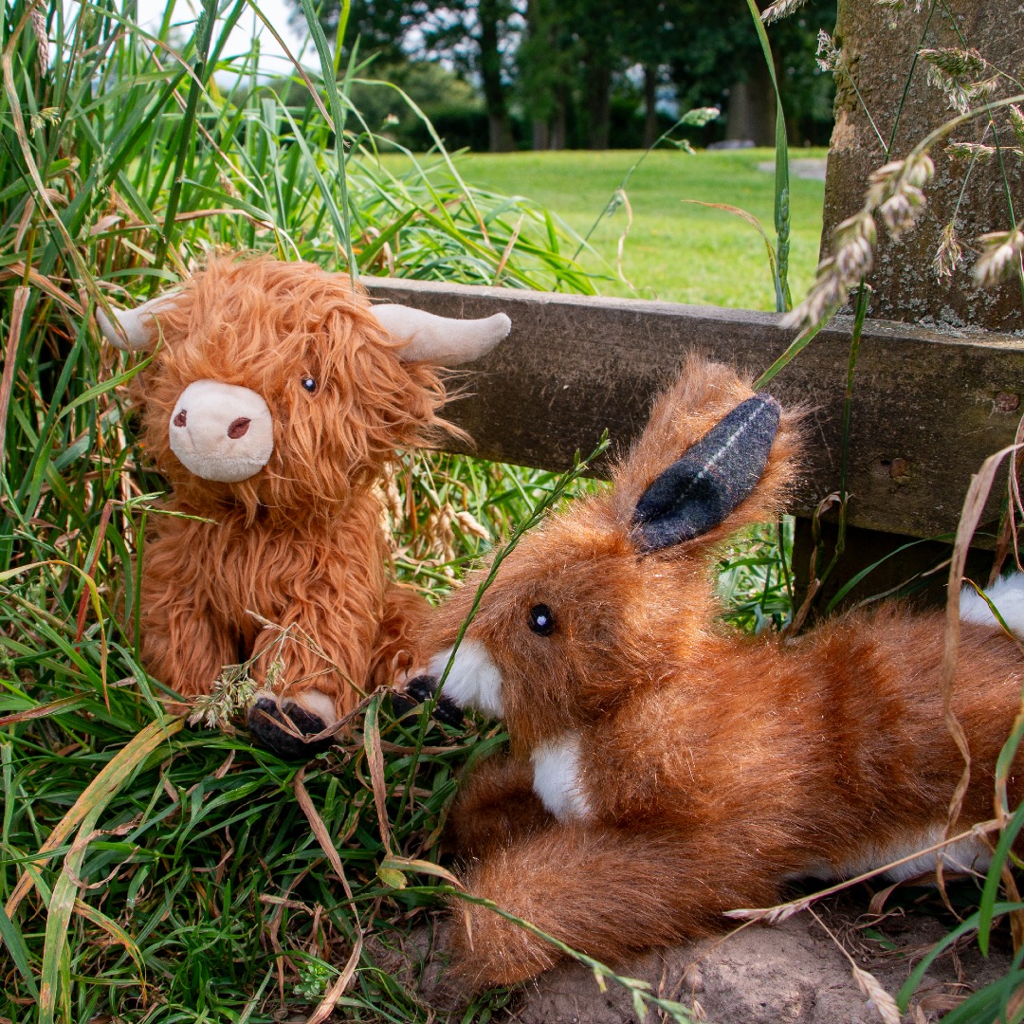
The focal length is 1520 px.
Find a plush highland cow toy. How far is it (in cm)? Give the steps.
Position in the image: (282, 478)
Edge pixels: (265, 740), (294, 265)
Size in pixels = √((294 - 265)² + (740 - 265)²) = 476 px
Physical size ≈ 25.0 cm
Distance from the camera = focal length · physical size / size in pixels = 1520 · 25.0 / 476 = 79.8 cm
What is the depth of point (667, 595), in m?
0.663
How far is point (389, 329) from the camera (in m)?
0.799
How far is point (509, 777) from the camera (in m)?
0.745
